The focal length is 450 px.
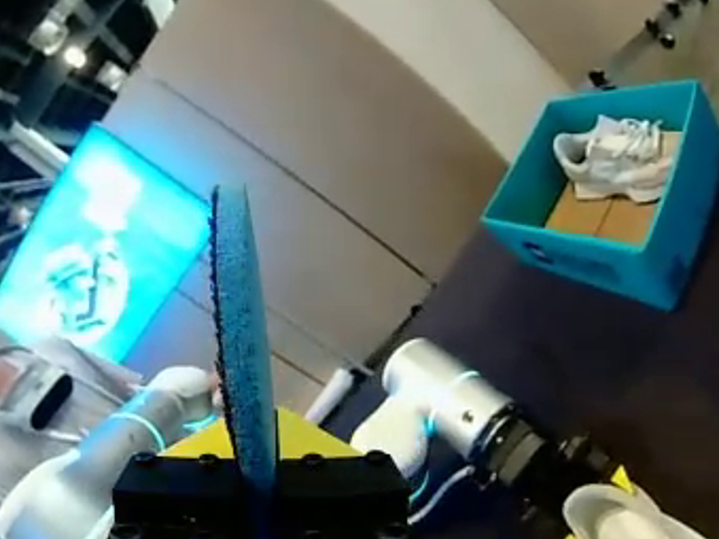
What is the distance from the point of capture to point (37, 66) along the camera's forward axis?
4.748 metres

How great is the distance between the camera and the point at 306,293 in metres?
2.127

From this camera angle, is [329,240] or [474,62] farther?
[329,240]

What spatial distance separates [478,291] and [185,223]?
116.5 centimetres

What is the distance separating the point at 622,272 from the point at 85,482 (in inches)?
27.49

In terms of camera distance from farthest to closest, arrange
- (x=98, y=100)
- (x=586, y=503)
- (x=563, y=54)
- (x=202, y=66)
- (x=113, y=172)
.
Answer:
(x=98, y=100), (x=563, y=54), (x=202, y=66), (x=113, y=172), (x=586, y=503)

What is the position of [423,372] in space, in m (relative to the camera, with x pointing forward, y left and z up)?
(0.594, -0.089, -0.138)

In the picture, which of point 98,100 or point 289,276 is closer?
point 289,276

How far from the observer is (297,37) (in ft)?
5.148

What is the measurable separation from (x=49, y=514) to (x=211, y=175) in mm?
1721

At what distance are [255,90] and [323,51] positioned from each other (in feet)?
1.092

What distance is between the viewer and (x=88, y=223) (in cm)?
148.7

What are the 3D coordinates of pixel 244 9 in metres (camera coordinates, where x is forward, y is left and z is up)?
(1.499, 0.406, 1.020)

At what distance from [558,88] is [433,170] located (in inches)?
37.63

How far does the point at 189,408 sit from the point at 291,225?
1407 millimetres

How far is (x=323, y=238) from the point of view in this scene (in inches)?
81.40

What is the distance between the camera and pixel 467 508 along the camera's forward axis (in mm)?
601

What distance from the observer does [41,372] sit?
2.364 feet

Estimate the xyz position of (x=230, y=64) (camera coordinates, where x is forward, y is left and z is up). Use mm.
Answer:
(1641, 503, 843)

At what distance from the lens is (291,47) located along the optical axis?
1597 mm

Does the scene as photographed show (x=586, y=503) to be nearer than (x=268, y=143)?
Yes

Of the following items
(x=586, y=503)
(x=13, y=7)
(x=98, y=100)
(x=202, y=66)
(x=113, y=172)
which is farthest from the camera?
(x=98, y=100)

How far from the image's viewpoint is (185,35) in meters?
1.552
